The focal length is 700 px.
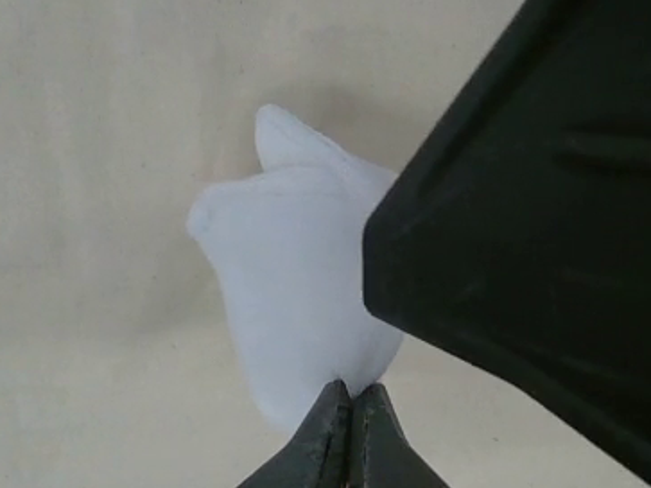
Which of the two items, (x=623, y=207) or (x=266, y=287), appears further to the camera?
(x=266, y=287)

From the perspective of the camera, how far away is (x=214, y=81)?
167mm

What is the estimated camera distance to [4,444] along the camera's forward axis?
22.0 cm

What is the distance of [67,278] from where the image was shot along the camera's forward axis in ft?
0.63

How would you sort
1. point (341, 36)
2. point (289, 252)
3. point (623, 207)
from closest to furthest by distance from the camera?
point (623, 207) → point (289, 252) → point (341, 36)

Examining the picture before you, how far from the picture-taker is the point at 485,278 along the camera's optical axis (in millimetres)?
70

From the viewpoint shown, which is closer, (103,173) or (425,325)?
(425,325)

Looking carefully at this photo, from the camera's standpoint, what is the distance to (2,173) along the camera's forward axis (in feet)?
0.60

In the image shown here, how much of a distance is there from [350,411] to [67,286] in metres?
0.10

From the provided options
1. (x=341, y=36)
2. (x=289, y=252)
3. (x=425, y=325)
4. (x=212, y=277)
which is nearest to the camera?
(x=425, y=325)

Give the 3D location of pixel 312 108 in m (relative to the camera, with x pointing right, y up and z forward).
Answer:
(-0.003, 0.032, 0.168)

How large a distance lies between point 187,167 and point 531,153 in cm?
12.6

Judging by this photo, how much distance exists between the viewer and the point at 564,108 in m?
0.06

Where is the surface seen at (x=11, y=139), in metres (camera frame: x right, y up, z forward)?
(-0.075, 0.025, 0.178)

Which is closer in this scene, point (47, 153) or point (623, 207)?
point (623, 207)

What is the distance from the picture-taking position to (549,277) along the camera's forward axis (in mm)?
63

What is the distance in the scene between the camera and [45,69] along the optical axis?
0.558ft

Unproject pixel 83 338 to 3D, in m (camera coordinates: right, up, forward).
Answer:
(-0.067, -0.026, 0.201)

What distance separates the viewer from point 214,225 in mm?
147

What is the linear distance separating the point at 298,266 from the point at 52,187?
80 mm

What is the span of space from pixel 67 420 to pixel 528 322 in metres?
0.18

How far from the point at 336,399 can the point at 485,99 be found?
7.7 cm

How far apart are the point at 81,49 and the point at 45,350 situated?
86 mm
